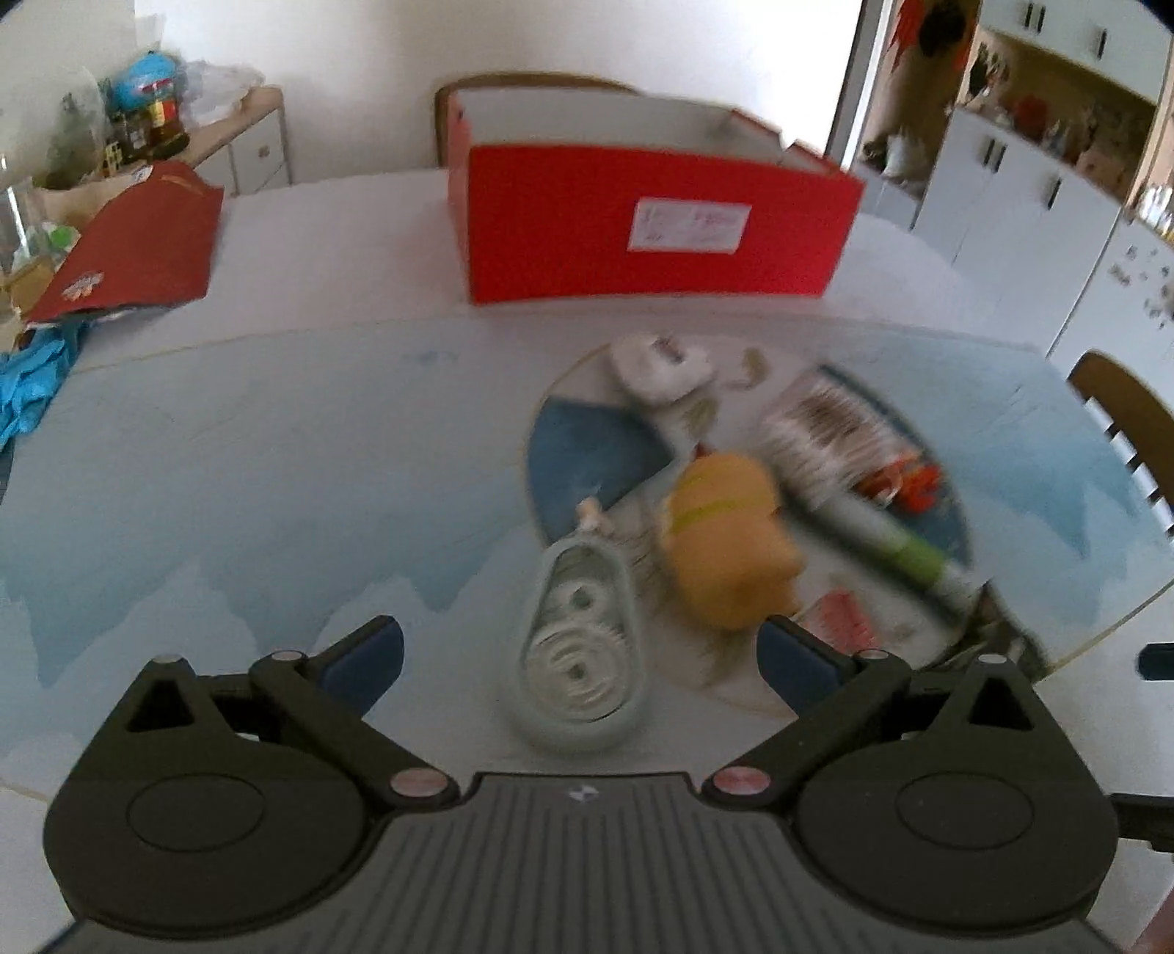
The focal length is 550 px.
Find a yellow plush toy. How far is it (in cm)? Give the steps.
Position in the image: (723, 544)
Edge pixels: (665, 560), (779, 517)
Apparent size = √((779 − 665)² + (560 − 517)²) = 122 px
True size ≈ 4.3 cm
Distance from the camera = focal length × true size ÷ apparent size = 550 × 4.3 ÷ 122 = 19.4 cm
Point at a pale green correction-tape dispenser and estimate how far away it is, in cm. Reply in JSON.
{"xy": [580, 661], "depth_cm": 17.9}
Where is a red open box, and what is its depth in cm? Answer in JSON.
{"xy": [654, 221], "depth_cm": 31.0}
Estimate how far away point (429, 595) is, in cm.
20.4
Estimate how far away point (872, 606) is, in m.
0.217
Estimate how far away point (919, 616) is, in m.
0.215
